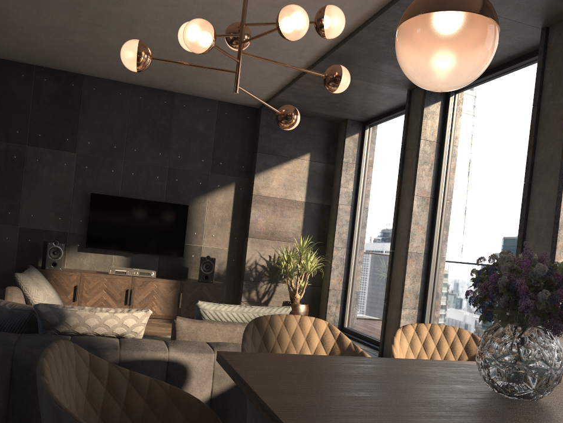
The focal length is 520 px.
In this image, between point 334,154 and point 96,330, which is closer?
point 96,330

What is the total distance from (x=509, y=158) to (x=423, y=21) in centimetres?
393

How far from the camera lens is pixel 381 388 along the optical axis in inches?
50.2

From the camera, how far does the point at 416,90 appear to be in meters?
5.92

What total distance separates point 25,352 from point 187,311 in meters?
4.61

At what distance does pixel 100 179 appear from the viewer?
6909 millimetres

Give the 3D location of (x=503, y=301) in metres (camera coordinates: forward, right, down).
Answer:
(1.29, 0.55, 0.22)

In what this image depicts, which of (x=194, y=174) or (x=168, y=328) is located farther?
(x=194, y=174)

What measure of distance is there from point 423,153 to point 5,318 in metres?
4.40

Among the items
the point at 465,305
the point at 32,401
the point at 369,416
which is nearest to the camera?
the point at 369,416

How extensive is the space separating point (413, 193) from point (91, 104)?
4.25m

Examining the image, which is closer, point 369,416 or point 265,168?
point 369,416

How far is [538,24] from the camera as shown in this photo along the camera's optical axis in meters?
4.16

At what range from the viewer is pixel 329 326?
2081mm

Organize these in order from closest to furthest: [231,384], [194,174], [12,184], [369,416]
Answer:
[369,416]
[231,384]
[12,184]
[194,174]

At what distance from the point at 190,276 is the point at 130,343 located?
494 centimetres

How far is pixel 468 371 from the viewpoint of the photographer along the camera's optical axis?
5.29ft

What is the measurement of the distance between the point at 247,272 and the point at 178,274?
96 centimetres

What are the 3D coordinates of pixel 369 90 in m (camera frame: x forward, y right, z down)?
(6.15, 1.01, -1.38)

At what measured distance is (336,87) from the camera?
3.70 meters

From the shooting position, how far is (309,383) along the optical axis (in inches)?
49.3

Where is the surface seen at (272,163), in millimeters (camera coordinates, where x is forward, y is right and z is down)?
(7465, -126, -666)

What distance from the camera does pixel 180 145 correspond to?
726 cm
